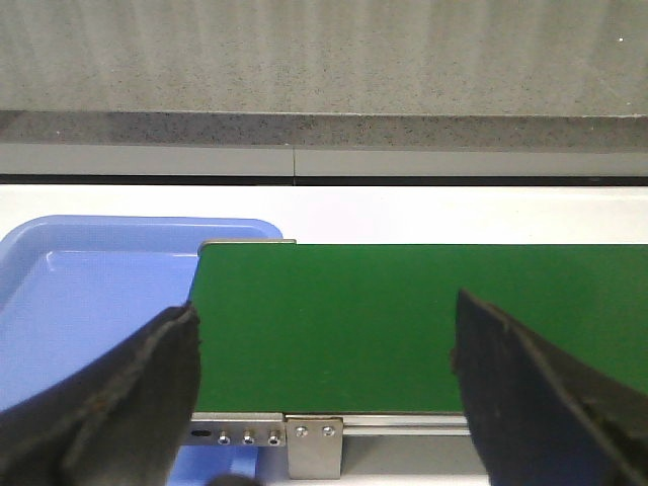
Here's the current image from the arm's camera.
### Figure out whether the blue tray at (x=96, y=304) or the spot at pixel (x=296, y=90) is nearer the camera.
The blue tray at (x=96, y=304)

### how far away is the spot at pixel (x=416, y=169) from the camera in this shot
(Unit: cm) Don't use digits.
Fifty-nine centimetres

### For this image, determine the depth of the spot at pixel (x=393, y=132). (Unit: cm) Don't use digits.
Fifty-five centimetres

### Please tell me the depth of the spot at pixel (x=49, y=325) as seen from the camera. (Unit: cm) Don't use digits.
Forty-three centimetres

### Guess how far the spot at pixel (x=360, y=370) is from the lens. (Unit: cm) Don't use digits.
Thirty-two centimetres

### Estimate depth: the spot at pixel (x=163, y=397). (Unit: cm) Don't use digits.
Nine centimetres

